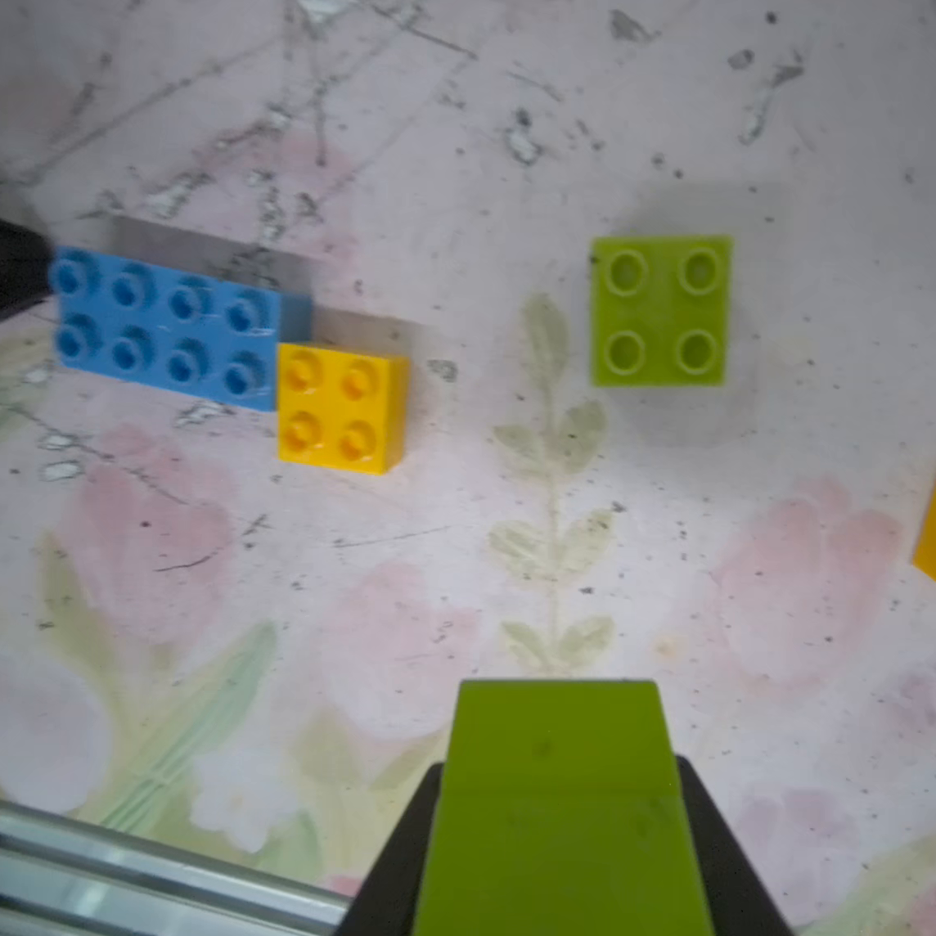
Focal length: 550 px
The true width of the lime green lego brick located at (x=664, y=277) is 3 cm.
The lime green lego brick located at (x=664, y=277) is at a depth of 12 cm.
